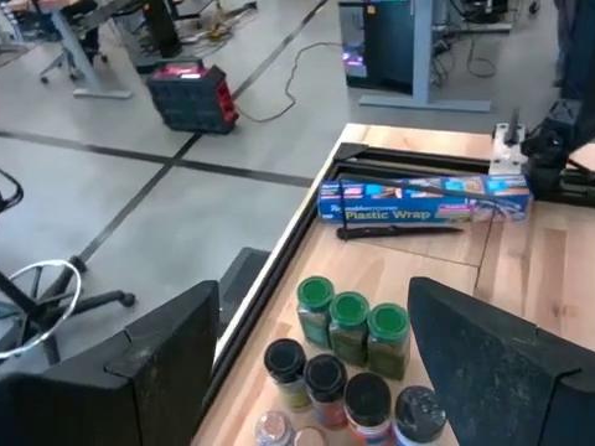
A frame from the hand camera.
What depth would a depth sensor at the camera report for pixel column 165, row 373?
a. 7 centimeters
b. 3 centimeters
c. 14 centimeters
a.
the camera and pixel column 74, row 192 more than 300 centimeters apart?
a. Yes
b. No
b.
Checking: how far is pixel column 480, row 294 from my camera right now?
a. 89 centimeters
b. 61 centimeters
b.
